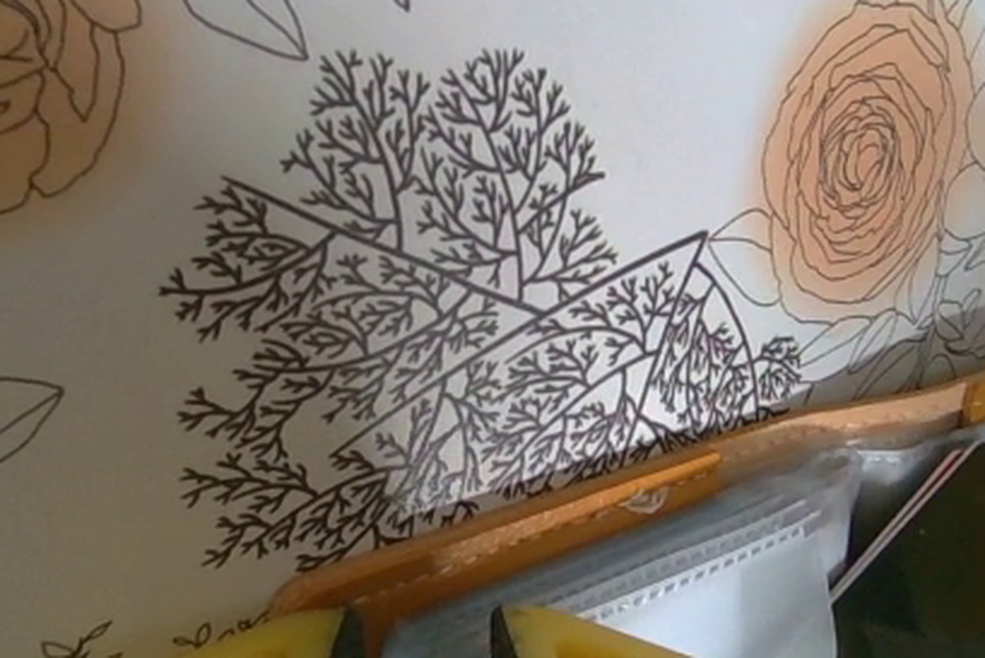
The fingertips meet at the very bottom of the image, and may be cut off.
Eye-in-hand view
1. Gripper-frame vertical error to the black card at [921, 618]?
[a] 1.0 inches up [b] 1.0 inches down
[b]
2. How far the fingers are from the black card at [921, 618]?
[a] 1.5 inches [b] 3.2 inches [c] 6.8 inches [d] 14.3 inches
[b]
